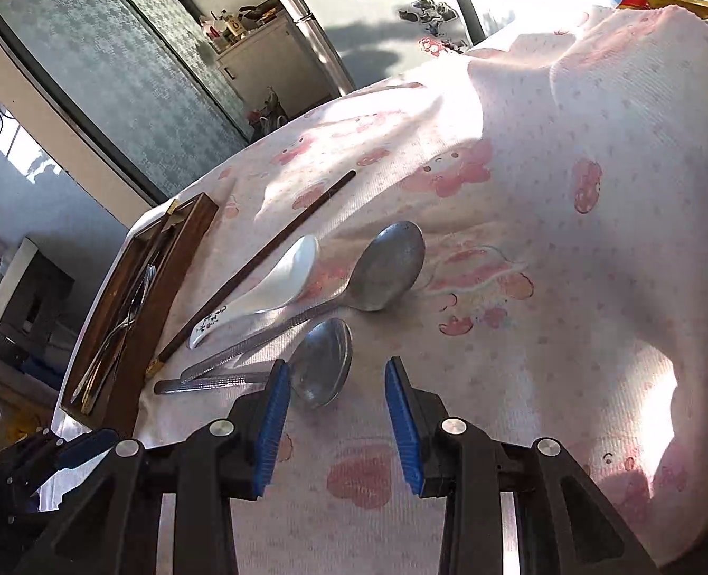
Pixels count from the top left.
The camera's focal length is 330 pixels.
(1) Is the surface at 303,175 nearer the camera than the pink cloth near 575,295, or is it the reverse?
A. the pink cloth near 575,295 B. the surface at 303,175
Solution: A.
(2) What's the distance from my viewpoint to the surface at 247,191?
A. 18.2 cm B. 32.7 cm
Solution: B.
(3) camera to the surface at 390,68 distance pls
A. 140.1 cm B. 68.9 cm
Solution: B.
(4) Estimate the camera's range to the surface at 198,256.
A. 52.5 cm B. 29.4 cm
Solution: B.
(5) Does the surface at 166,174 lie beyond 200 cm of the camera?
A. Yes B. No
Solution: B.
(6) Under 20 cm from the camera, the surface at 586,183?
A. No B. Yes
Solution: B.
